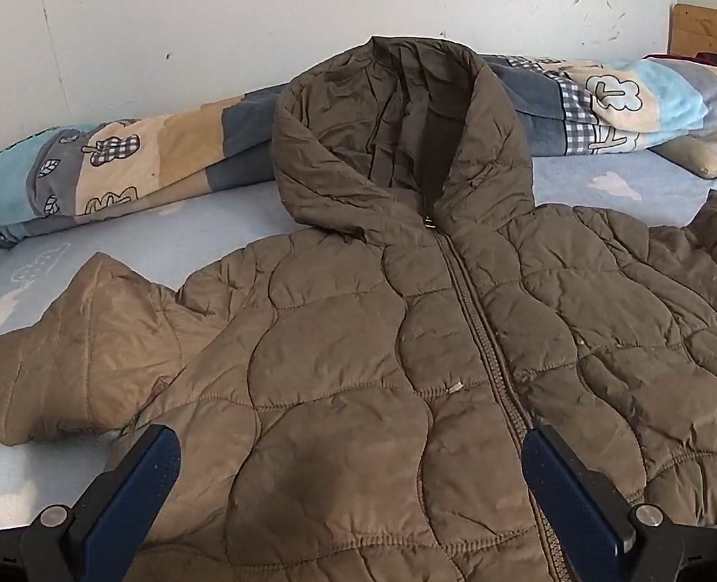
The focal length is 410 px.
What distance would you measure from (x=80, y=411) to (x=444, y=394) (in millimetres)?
239

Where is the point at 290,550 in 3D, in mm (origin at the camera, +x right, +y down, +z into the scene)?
(-30, 116, 154)

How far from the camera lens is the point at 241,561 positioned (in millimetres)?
151

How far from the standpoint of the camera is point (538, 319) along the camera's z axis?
0.26 metres

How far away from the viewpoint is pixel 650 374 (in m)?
0.20

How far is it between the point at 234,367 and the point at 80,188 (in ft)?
1.73

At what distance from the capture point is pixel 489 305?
0.940 ft

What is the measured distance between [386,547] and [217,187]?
0.60 m

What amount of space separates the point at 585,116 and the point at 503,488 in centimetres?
64.9

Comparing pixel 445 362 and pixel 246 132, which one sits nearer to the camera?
pixel 445 362

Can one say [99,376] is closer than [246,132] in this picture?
Yes

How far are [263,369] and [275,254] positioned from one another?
152mm

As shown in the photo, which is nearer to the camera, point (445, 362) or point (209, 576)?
point (209, 576)

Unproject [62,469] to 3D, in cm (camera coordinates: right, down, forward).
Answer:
(-22.6, 13.3, 22.7)

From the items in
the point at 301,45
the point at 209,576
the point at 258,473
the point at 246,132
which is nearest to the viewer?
the point at 209,576

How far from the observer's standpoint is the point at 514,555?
14.1cm

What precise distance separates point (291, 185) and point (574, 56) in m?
1.05

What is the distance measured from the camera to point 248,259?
1.221 feet

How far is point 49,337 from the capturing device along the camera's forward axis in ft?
1.00

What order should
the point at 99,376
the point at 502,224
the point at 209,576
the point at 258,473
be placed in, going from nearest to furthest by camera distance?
the point at 209,576, the point at 258,473, the point at 99,376, the point at 502,224

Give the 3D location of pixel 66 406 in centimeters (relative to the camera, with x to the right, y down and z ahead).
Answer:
(-20.6, 7.9, 22.4)

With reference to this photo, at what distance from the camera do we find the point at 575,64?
0.68 metres

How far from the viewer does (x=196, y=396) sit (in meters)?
0.24
